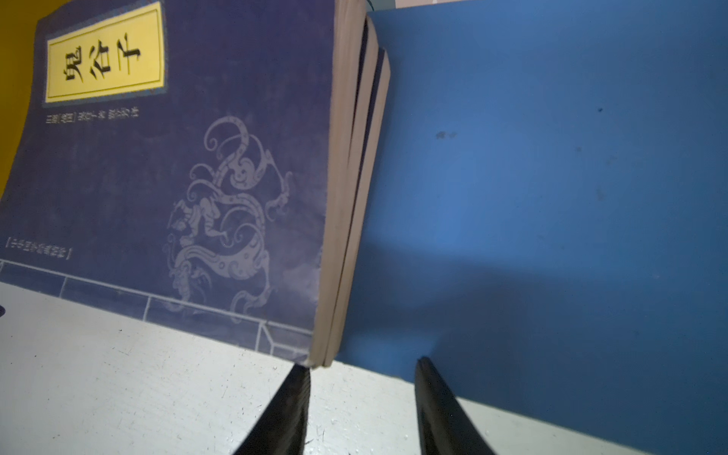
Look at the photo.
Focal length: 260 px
<question>What depth would a depth sensor at the camera report for the navy books at pixel (177, 177)? No need to be exact. Use a full sentence.</question>
<answer>In this image, the depth of the navy books at pixel (177, 177) is roughly 99 mm.</answer>
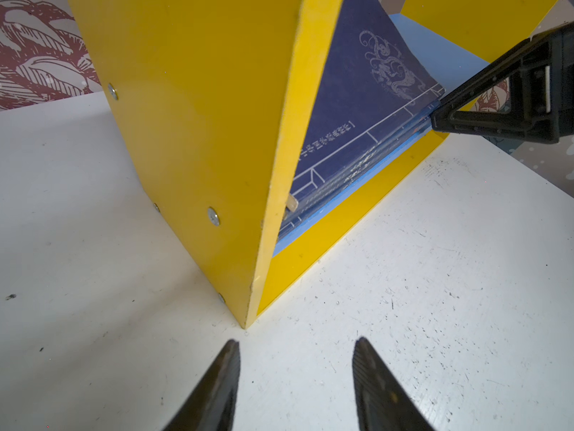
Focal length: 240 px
<question>What depth would a depth sensor at the camera report for the spot at pixel (399, 118)? No need to be exact. Use a full sentence.</question>
<answer>In this image, the depth of the spot at pixel (399, 118) is roughly 159 mm.</answer>
